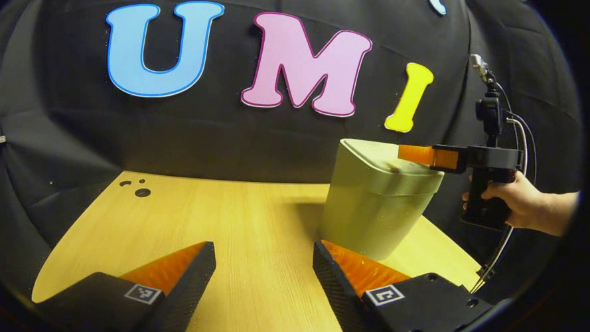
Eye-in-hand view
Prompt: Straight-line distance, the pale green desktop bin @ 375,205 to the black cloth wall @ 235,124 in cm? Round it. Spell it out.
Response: forty-four centimetres

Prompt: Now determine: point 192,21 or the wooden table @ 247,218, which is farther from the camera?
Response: the wooden table @ 247,218

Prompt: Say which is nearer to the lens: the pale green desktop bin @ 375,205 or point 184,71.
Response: the pale green desktop bin @ 375,205

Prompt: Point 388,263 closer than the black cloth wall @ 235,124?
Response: yes

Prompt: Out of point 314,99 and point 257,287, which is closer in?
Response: point 257,287

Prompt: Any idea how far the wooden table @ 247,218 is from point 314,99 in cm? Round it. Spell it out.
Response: forty-two centimetres

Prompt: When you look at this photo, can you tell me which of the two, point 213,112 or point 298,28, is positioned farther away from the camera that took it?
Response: point 213,112

